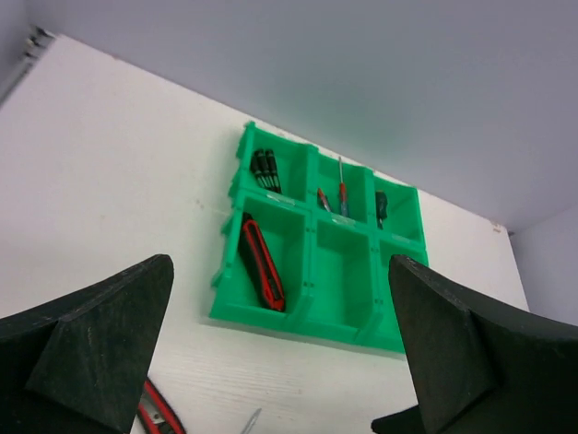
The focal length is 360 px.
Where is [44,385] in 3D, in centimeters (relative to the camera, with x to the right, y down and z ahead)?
(-5.1, 3.5, 7.5)

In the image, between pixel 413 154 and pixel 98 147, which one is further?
pixel 413 154

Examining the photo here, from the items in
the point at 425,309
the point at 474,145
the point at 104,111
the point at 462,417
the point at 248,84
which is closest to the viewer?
the point at 462,417

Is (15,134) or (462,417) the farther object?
(15,134)

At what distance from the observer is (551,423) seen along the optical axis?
59mm

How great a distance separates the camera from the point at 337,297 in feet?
1.969

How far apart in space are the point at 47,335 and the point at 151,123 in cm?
58.7

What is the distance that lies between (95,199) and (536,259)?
3.282ft

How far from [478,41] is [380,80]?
0.164 metres

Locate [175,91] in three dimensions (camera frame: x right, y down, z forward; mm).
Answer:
(-208, -229, 662)

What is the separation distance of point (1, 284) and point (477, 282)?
2.756 ft

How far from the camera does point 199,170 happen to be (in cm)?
60.2

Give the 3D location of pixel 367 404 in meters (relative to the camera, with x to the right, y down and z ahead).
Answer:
(0.118, 0.283, 0.532)

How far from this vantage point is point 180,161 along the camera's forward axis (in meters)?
0.593

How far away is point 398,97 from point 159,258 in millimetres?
636

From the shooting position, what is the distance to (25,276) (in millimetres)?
420

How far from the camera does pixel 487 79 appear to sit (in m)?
0.628

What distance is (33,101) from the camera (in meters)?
0.529

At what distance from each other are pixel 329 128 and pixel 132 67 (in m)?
0.385

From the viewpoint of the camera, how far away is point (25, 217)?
451 mm

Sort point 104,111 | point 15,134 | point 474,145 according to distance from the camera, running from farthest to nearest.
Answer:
point 474,145, point 104,111, point 15,134

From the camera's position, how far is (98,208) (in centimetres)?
49.6

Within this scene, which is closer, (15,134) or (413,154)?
(15,134)
